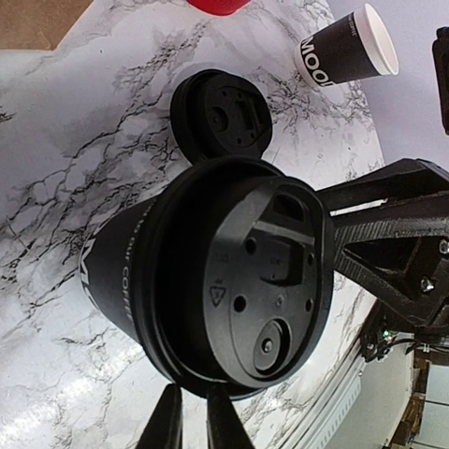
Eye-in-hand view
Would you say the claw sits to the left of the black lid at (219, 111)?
Yes.
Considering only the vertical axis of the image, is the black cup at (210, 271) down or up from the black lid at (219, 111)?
down
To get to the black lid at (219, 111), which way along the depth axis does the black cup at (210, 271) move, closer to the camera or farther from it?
farther
